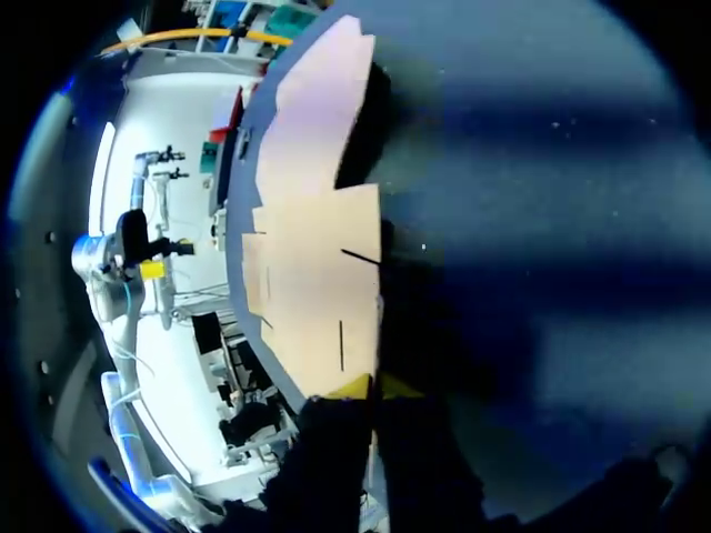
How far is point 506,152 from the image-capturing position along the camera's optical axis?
0.251 ft

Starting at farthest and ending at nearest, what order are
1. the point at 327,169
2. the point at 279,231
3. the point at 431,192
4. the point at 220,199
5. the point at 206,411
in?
the point at 206,411 > the point at 220,199 > the point at 279,231 > the point at 327,169 > the point at 431,192

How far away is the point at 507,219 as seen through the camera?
8.3cm

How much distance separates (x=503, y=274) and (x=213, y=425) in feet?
14.09

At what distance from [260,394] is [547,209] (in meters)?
3.14

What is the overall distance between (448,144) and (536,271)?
0.07 meters

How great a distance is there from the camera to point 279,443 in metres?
2.69

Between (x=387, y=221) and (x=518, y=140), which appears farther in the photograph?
(x=387, y=221)

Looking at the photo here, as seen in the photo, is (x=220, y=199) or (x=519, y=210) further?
(x=220, y=199)

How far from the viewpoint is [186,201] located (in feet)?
6.84

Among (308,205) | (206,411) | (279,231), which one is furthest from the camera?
(206,411)

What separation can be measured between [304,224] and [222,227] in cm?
285.1

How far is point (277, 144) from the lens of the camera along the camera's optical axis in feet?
0.80

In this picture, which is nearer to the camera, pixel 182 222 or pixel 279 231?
pixel 279 231

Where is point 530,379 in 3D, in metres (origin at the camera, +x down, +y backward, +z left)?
(0.041, -0.079, -0.070)

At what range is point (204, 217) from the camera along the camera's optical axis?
2.33 meters

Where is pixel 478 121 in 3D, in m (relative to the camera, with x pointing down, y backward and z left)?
(-0.078, -0.082, -0.050)

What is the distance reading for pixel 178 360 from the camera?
2219 millimetres

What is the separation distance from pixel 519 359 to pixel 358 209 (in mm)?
126

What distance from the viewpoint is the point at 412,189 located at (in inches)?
4.59

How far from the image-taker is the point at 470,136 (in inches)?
3.41

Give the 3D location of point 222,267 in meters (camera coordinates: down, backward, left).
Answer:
(-0.247, -2.668, 2.010)

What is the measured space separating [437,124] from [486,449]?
17.7 cm
